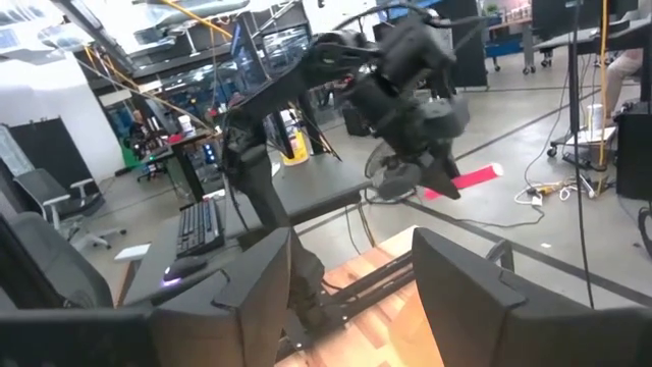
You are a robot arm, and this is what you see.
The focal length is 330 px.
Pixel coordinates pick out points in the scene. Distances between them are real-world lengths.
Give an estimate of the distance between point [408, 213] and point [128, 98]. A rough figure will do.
About 179 in, straight-line.
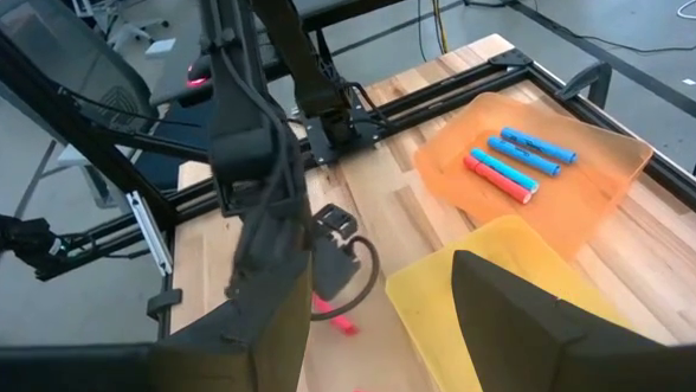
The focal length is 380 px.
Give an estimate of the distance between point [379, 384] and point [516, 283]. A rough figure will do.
About 16 in, straight-line.
